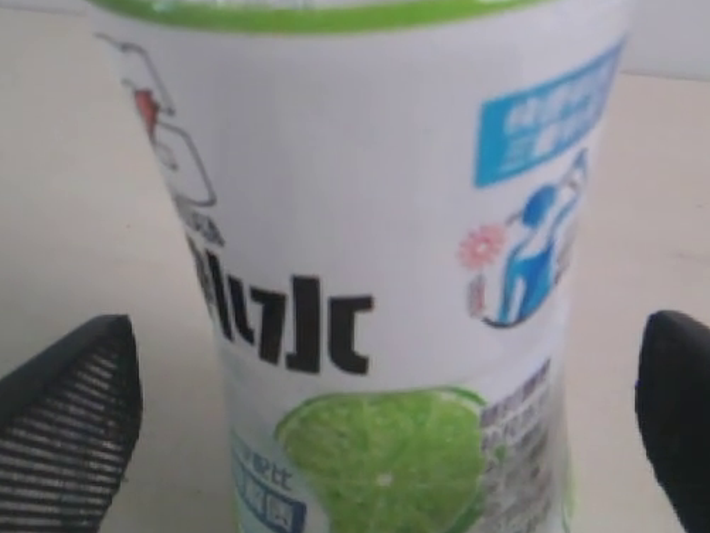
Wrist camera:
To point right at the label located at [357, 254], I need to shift 0.5 cm to the left and 3.3 cm up.
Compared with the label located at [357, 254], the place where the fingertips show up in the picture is lower.
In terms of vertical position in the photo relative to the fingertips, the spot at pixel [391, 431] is further down.
